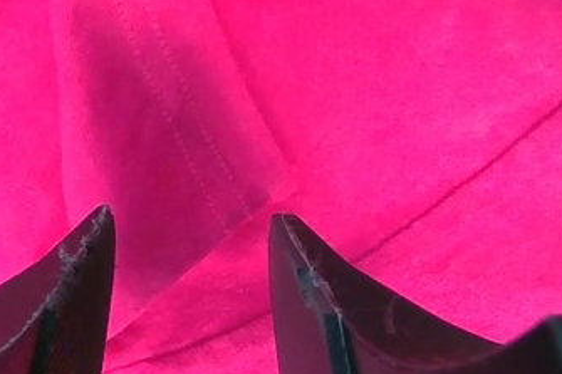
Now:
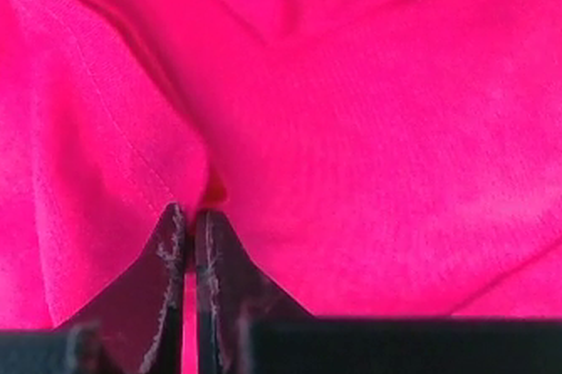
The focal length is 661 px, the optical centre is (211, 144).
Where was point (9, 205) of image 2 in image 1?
[1, 142]
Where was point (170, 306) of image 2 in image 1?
on the gripper
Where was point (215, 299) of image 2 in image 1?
on the gripper
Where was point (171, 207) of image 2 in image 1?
moved
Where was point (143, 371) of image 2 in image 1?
on the gripper
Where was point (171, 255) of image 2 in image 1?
on the gripper
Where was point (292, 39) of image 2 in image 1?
out of view
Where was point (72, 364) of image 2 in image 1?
on the gripper
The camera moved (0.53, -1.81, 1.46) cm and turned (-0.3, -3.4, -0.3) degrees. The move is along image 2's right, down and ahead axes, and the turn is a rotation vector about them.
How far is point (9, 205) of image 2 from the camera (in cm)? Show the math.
In image 1: (1, 142)
Lens distortion: small
With the camera's turn undone = (1, 142) rotated by (0.3, 3.4, 0.3) degrees = (43, 138)
Disparity in y = 138 − 205 = -67 px
Pixels from centre = 138 − 144 = -6 px
Depth = (focal length × move down − pixels from centre × move ahead) / disparity = (661 × (-1.81) − (-6) × 1.46) / (-67) = (-1196.41 − (-8.76)) / (-67) = -1187.65 / (-67) = 17.7 cm
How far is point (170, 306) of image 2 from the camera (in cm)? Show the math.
In image 1: it moves with the camera, so can't triangulate
Depth ≈ 9.1 cm
